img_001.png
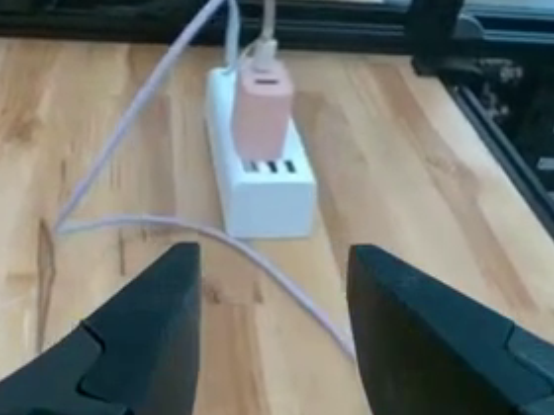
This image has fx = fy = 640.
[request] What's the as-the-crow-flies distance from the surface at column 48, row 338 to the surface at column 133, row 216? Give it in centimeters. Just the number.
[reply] 10.1
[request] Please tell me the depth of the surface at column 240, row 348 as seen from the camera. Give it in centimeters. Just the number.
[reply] 31.9
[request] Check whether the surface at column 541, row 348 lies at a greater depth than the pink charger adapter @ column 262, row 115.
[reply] Nope
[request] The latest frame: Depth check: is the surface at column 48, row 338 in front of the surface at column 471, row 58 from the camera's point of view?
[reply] Yep
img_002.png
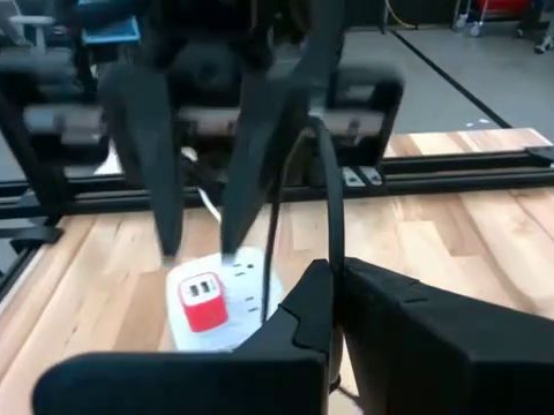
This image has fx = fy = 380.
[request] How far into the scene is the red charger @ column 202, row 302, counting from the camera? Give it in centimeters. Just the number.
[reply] 29.5
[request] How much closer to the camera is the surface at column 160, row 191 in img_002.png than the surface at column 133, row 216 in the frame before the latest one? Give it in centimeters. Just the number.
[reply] 25.7
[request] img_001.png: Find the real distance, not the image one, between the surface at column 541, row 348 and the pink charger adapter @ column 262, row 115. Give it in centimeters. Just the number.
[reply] 30.0
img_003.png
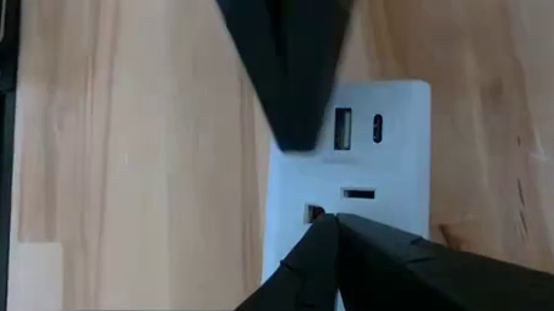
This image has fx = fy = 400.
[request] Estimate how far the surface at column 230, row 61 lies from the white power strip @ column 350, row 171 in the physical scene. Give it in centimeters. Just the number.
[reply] 8.4
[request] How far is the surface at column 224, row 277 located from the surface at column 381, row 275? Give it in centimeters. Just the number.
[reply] 9.0
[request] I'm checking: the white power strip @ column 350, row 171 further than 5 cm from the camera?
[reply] Yep
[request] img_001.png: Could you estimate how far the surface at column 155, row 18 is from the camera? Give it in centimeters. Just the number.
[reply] 55.6
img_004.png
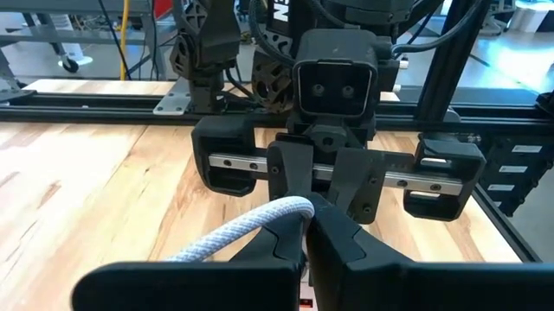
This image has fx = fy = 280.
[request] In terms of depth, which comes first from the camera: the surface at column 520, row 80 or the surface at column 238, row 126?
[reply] surface at column 238, row 126
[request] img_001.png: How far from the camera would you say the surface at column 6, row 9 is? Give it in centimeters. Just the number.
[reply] 52.7
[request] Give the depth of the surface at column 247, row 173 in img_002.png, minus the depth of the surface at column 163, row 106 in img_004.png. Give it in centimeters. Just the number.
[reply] -35.1
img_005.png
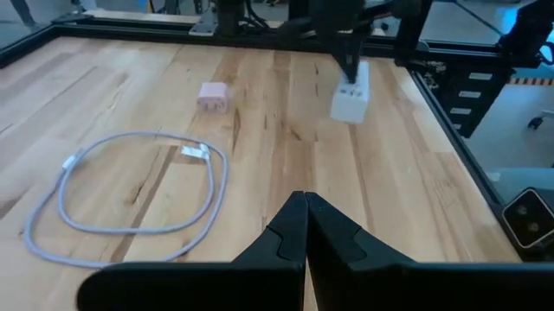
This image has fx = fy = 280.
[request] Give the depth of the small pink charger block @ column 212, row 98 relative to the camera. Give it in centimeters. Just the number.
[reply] 41.8
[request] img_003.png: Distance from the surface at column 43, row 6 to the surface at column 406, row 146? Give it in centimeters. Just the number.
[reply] 19.9
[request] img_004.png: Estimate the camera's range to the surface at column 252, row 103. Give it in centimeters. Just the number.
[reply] 47.5
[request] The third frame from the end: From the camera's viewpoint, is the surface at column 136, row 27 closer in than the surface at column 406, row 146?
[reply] Nope
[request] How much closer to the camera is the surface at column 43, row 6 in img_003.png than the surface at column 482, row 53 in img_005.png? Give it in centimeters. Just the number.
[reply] 35.0
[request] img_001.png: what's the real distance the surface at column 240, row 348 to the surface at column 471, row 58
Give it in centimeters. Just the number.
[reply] 37.9
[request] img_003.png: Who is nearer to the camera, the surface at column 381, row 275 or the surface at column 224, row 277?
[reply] surface at column 381, row 275
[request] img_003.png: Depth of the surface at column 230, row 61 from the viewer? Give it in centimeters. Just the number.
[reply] 16.5
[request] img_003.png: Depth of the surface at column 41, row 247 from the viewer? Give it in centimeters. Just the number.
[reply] 17.7
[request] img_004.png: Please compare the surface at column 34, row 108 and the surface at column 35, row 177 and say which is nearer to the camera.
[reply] surface at column 35, row 177
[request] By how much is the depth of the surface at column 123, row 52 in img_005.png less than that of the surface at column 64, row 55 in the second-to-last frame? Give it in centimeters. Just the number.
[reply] 204.4
